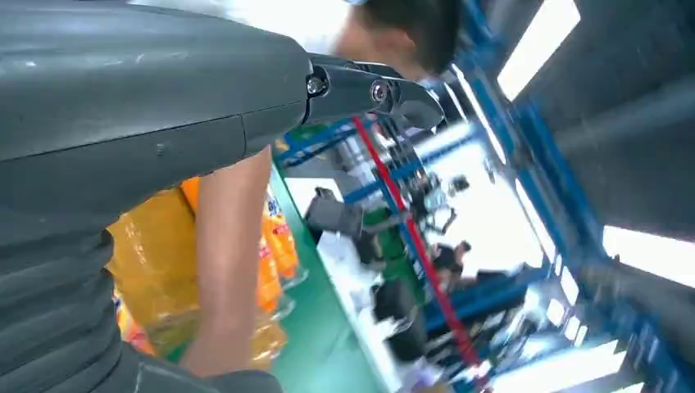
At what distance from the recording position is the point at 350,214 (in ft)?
3.461
